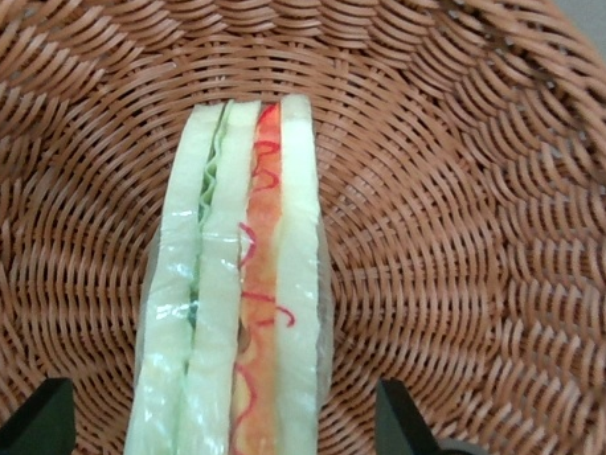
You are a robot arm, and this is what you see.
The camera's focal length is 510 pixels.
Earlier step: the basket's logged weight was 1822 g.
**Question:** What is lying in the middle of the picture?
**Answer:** It is a sandwich, or a replica of one, in clear wrapping.

**Question:** Please identify which of the spot at pixel (232, 45) and the spot at pixel (547, 65) is nearest the camera.
**Answer:** Between the spot at pixel (232, 45) and the spot at pixel (547, 65), the one that comes first in depth is the spot at pixel (547, 65).

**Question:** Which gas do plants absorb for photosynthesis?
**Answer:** Carbon dioxide

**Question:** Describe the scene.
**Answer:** A sandwich-like item in clear, shiny wrapping lies in a brown woven basket. It has pale layers with a wavy green strip and an orange-red strip between them. Two dark gripper fingers show at the bottom of the view.

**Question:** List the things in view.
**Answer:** A wrapped sandwich-like item, a brown woven basket and dark gripper fingers are in view.

**Question:** Out of the spot at pixel (604, 320) and the small triangular sandwich at (230, 337), which one is the farther away?
**Answer:** Between the spot at pixel (604, 320) and the small triangular sandwich at (230, 337), the greater distance from the camera belongs to the spot at pixel (604, 320).

**Question:** What's the depth of the spot at pixel (364, 398) in this frame in inches?
**Answer:** The spot at pixel (364, 398) appears at a camera distance of 9 inches.

**Question:** Which of these two is further from the camera: the spot at pixel (336, 95), the spot at pixel (220, 154)?
**Answer:** Comparing how far the spot at pixel (336, 95) and the spot at pixel (220, 154) are from the camera, the farther is the spot at pixel (336, 95).

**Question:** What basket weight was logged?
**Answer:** The logged basket weight was 1822 g.

